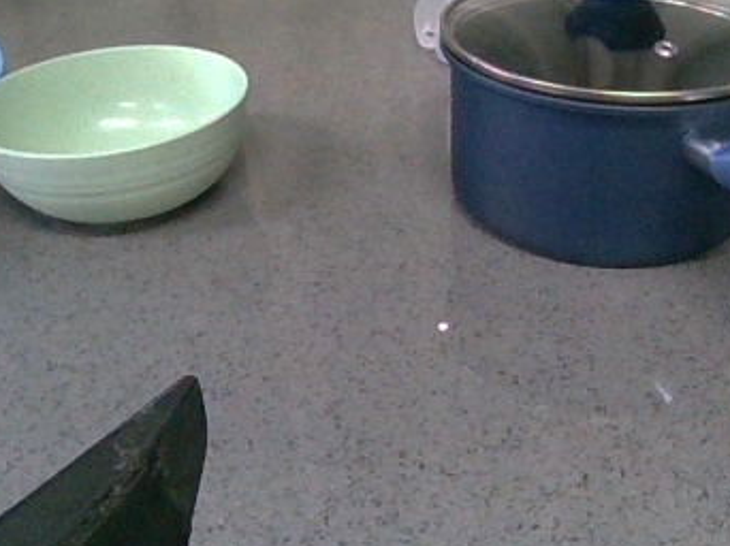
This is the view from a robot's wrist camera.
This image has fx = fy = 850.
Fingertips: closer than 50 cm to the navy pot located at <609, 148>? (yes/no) yes
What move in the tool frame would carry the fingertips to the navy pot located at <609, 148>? right: 5.0 cm, down: 8.5 cm and forward: 24.3 cm
